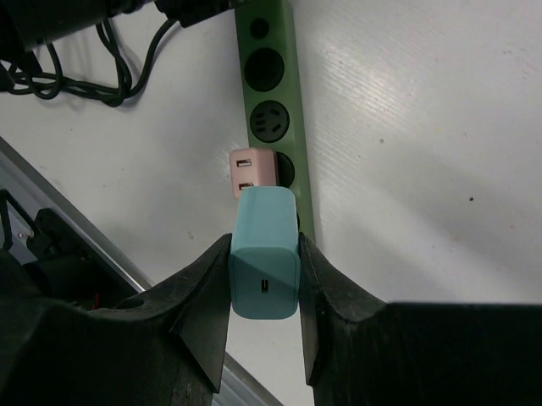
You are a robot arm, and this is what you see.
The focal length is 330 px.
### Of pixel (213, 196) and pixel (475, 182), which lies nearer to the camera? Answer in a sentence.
Measured from the camera, the closer of pixel (213, 196) and pixel (475, 182) is pixel (475, 182).

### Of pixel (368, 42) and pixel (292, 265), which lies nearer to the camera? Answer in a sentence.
Measured from the camera, the closer of pixel (368, 42) and pixel (292, 265) is pixel (292, 265).

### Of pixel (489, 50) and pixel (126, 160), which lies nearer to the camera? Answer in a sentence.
Measured from the camera, the closer of pixel (489, 50) and pixel (126, 160) is pixel (489, 50).

